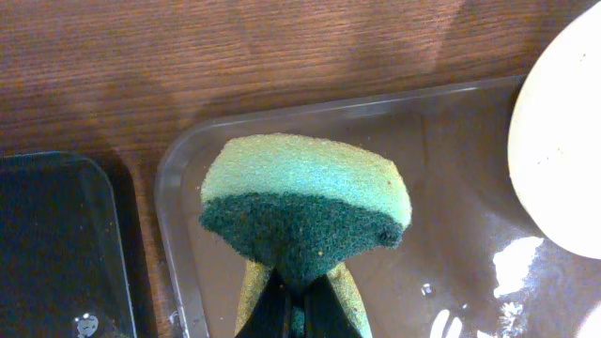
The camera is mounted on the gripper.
### Depth estimate for the surface at x=134, y=115, please. Measure in inches. Just the number.
7.8

### Locate the green sponge with one point.
x=305, y=201

### Guess how far the surface at x=47, y=145 is from the lens. Measure in inches. Just the number.
7.7

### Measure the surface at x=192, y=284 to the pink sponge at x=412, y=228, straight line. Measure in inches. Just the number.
Pink sponge not found

